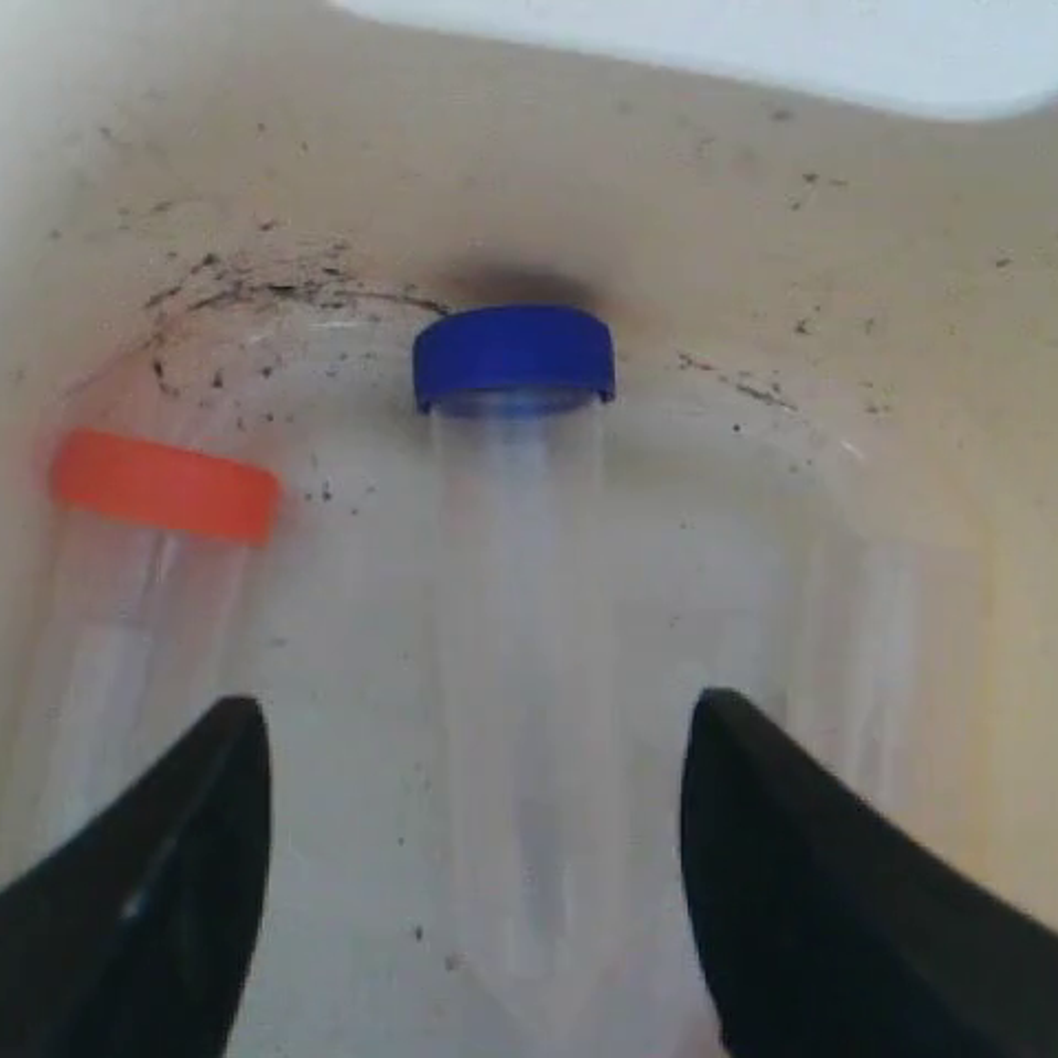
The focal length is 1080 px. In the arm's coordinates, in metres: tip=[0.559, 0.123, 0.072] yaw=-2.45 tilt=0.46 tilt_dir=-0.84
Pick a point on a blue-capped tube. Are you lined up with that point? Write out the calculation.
Blue-capped tube: pixel (519, 574)
Where the gripper would land: (478, 707)
Gap right in the picture: about 0.007 m
Gap up in the picture: about 0.023 m
Picture right, in the arm's axes = (cos(yaw), sin(yaw)) = (cos(-2.45), sin(-2.45)) = (-0.770, -0.638)
Picture up, in the arm's axes = (-sin(yaw), cos(yaw)) = (0.638, -0.770)
Move = gap right * picture right + gap up * picture up = 0.007 * (-0.770, -0.638) + 0.023 * (0.638, -0.770) = (0.009, -0.022) m
New position = tip + move = (0.559, 0.123) + (0.009, -0.022) = (0.568, 0.101) m
Distance to move = sqrt(0.009^2 + (-0.022)^2) = 0.024 m
Lined up (within 0.02 m)? 0.024 >= 0.02, so no
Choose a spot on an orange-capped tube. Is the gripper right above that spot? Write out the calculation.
Orange-capped tube: pixel (144, 574)
Where the gripper would land: (478, 707)
Gap right in the picture: about -0.057 m
Gap up in the picture: about 0.022 m
Picture right, in the arm's axes = (cos(yaw), sin(yaw)) = (cos(-2.45), sin(-2.45)) = (-0.770, -0.638)
Picture up, in the arm's axes = (-sin(yaw), cos(yaw)) = (0.638, -0.770)
Move = gap right * picture right + gap up * picture up = -0.057 * (-0.770, -0.638) + 0.022 * (0.638, -0.770) = (0.058, 0.019) m
New position = tip + move = (0.559, 0.123) + (0.058, 0.019) = (0.617, 0.142) m
Distance to move = sqrt(0.058^2 + 0.019^2) = 0.061 m
Lined up (within 0.02 m)? 0.061 >= 0.02, so no
